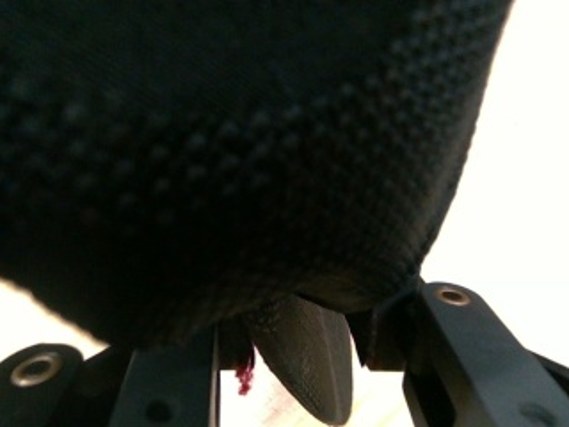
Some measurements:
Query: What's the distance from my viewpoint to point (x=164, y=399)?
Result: around 5.3 centimetres
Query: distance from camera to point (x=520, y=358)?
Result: around 6.4 centimetres
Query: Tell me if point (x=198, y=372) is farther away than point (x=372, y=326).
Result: no
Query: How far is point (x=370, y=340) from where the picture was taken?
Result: around 8.2 centimetres
